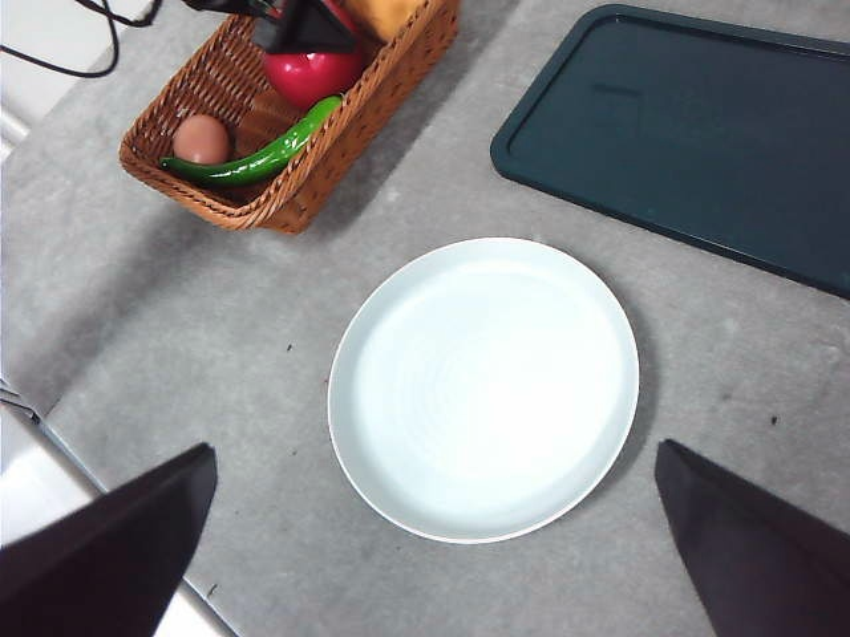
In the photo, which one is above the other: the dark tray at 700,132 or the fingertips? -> The dark tray at 700,132 appears above the fingertips in the photo.
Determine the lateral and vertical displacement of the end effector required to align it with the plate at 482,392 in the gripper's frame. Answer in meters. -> The in-plane displacement from the gripper axis to the plate at 482,392 amounts to 0.028 meters to the right and 0.100 meters down.
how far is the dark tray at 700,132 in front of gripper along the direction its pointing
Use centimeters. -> Looking down the gripper's axis, the fingertips are behind the dark tray at 700,132 by 29.5 centimeters.
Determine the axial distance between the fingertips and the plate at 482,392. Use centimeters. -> To be level with the plate at 482,392, the gripper must still advance 21.3 centimeters.
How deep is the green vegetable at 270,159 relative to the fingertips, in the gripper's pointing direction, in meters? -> Ignoring sideways offset, the green vegetable at 270,159 is ahead of the fingertips along the tool axis by 0.374 meters.
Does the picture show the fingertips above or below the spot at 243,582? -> In the picture, the fingertips are above the spot at 243,582.
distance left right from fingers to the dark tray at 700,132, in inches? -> Measured sideways from the fingers, the position of the dark tray at 700,132 is 6.6 inches to the right.
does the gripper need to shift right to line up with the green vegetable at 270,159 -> no
